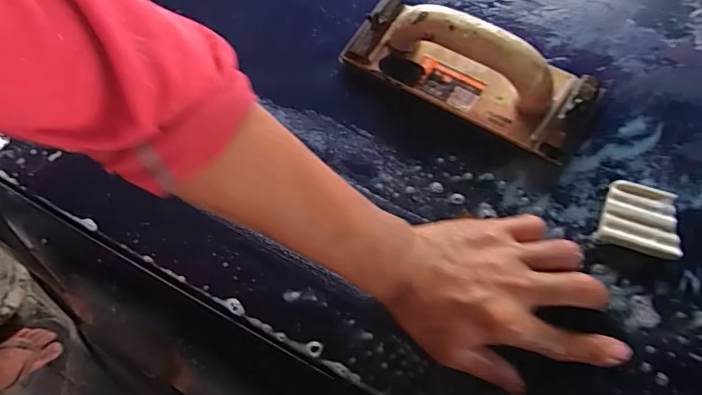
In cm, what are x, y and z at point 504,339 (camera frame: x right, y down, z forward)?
(10.4, 9.7, 32.9)

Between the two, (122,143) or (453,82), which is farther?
(453,82)

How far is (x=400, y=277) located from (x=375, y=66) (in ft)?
0.747

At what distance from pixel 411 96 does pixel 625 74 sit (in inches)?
7.56

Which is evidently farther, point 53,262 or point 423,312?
point 53,262

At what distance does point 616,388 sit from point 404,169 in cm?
23.8

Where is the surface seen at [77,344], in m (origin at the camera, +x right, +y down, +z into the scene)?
(-0.670, 0.359, 1.101)

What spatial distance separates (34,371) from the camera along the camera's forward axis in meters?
1.051

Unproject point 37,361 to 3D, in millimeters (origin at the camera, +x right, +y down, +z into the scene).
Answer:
(-722, 378, 1030)

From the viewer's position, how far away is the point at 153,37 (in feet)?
0.817

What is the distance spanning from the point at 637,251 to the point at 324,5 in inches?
14.93

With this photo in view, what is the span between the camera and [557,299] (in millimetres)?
336

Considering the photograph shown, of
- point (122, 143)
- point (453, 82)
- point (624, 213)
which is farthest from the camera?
point (453, 82)

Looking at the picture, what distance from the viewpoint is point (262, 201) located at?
0.300 meters

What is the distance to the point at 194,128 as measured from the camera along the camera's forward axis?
0.889 feet

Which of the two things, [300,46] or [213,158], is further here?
[300,46]

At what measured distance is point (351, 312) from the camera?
40.9cm

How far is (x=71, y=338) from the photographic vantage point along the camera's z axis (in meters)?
1.104

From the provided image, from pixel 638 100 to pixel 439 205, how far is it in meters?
0.202

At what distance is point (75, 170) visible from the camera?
52.0 cm

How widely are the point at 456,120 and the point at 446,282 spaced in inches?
6.79

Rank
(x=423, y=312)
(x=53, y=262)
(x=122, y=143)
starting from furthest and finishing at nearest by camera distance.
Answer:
(x=53, y=262), (x=423, y=312), (x=122, y=143)

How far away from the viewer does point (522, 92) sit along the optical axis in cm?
42.0
